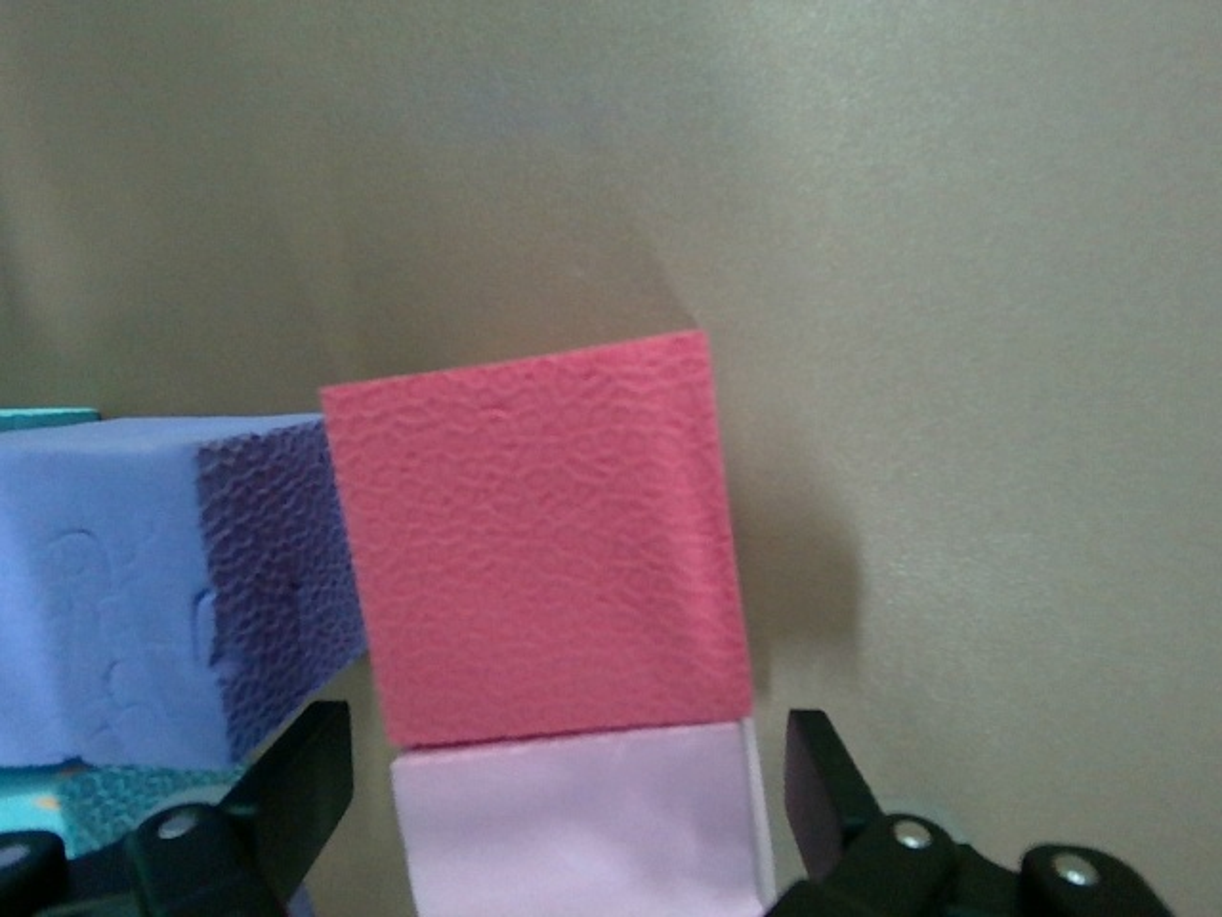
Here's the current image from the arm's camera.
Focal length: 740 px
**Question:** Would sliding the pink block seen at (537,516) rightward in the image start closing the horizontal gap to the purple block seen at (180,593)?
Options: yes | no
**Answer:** no

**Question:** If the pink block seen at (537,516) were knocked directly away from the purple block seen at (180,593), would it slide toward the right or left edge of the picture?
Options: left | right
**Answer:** right

